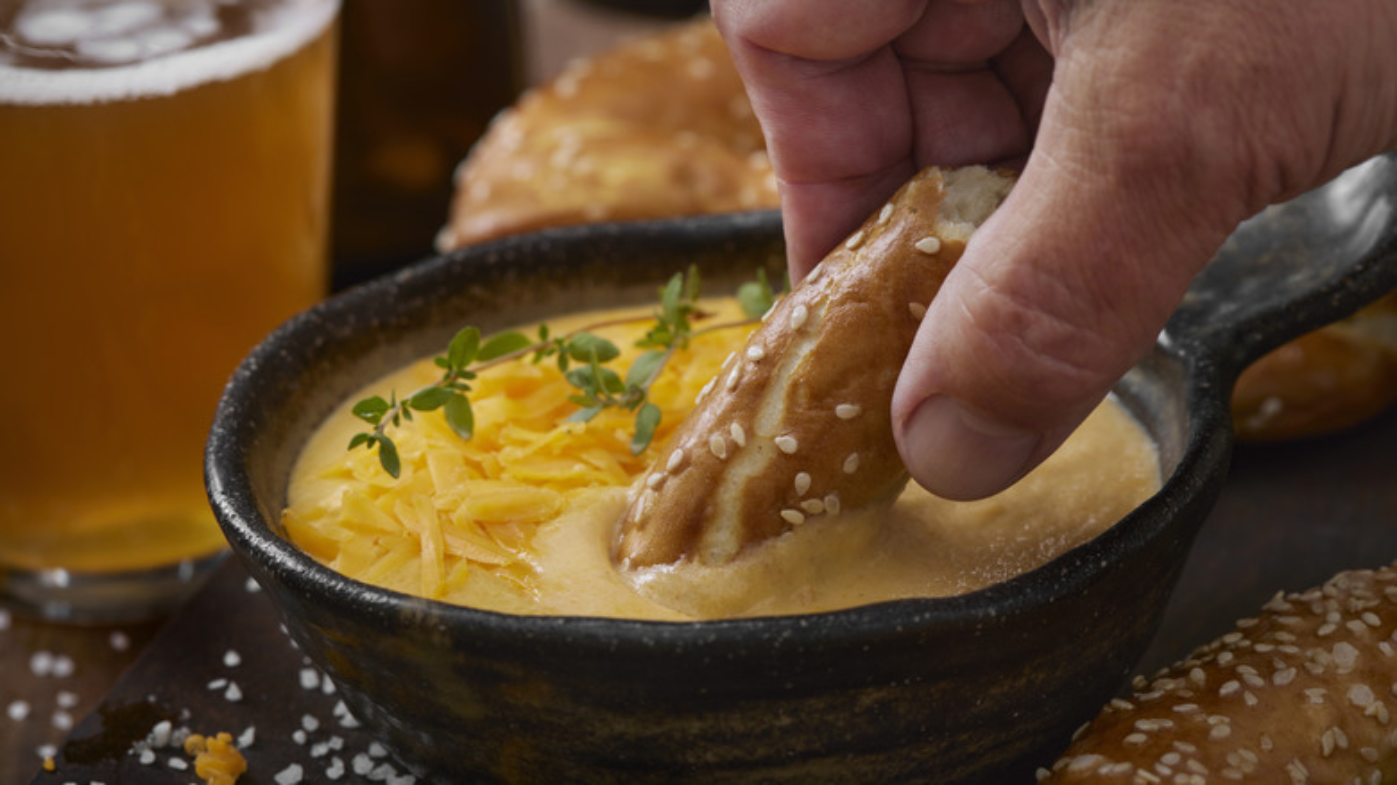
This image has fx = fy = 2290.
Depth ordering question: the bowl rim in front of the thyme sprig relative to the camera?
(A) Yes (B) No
(A) Yes

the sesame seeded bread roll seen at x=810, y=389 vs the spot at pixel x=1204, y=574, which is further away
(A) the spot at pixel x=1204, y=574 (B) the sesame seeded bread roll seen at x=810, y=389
(A) the spot at pixel x=1204, y=574

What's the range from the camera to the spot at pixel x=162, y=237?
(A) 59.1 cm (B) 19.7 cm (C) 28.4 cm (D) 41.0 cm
(D) 41.0 cm

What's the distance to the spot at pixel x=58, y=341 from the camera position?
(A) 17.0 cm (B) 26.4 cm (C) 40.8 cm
(C) 40.8 cm

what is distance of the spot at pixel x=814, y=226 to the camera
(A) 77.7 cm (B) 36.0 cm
(B) 36.0 cm

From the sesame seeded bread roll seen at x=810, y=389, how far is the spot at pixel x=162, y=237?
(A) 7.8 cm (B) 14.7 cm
(B) 14.7 cm

